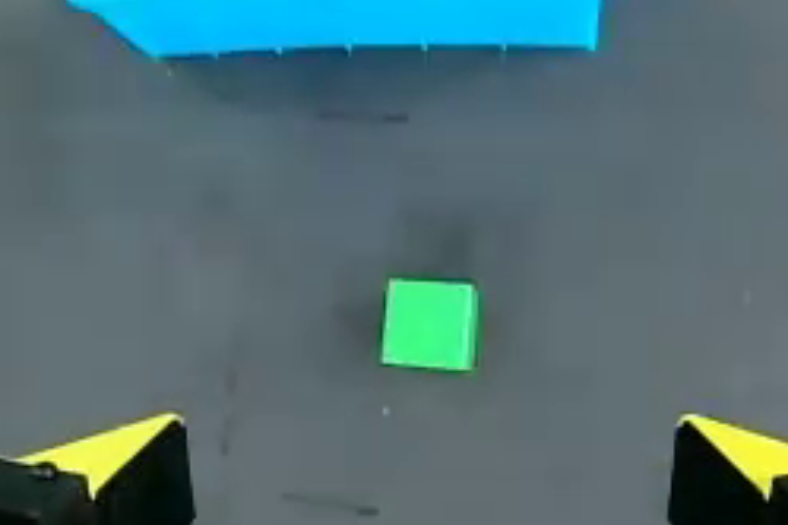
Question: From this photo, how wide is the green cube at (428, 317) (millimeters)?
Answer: 31

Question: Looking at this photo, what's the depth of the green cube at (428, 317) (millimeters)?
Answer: 225

